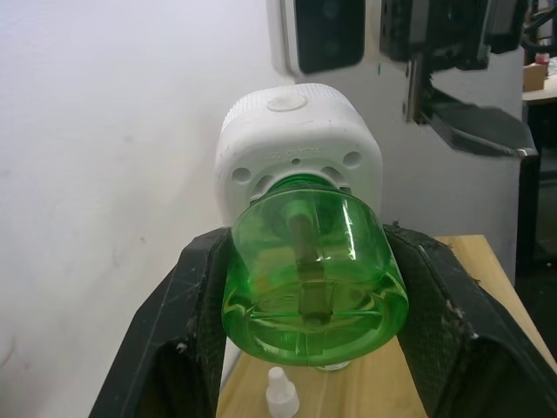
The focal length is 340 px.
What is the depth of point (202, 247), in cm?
8.1
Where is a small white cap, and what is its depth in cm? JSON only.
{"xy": [280, 393], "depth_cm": 27.6}
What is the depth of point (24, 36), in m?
0.189
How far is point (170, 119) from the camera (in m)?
0.300
